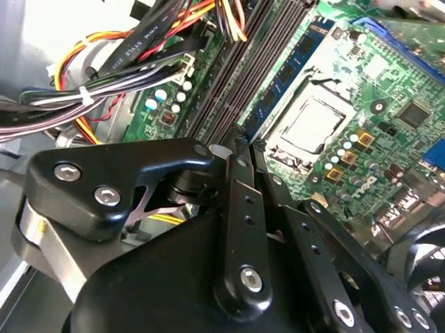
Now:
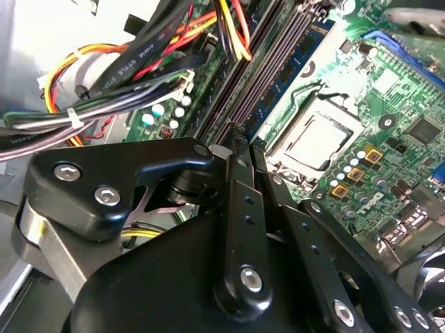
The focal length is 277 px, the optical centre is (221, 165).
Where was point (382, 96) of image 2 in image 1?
[373, 81]
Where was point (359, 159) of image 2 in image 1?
[352, 143]
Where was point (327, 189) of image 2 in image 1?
[322, 172]
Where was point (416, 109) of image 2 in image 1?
[406, 94]
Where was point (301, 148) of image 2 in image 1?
[296, 131]
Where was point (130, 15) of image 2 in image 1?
[136, 1]
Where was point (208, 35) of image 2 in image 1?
[208, 22]
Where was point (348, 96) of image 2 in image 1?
[340, 81]
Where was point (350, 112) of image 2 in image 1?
[343, 97]
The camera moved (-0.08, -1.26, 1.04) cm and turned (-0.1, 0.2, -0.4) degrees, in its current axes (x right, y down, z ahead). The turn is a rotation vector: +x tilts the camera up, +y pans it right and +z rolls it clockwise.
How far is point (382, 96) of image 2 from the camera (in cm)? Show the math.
Match in image 1: (373, 81)
Lens distortion: small
With the camera's turn undone = (373, 81) rotated by (0.1, -0.2, 0.4) degrees = (372, 82)
Parallax in y = 82 − 96 = -14 px
Pixels from centre = 82 − 165 = -83 px
Depth = (focal length × move down − pixels from centre × move ahead) ÷ parallax = (277 × (-1.26) − (-83) × 1.04) ÷ (-14) = (-349.02 − (-86.32)) ÷ (-14) = -262.7 ÷ (-14) = 18.8 cm
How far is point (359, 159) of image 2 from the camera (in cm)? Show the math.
Match in image 1: (352, 143)
Lens distortion: small
With the camera's turn undone = (352, 143) rotated by (0.1, -0.2, 0.4) degrees = (351, 143)
Parallax in y = 143 − 159 = -16 px
Pixels from centre = 143 − 165 = -22 px
Depth = (focal length × move down − pixels from centre × move ahead) ÷ parallax = (277 × (-1.26) − (-22) × 1.04) ÷ (-16) = (-349.02 − (-22.88)) ÷ (-16) = -326.14 ÷ (-16) = 20.4 cm
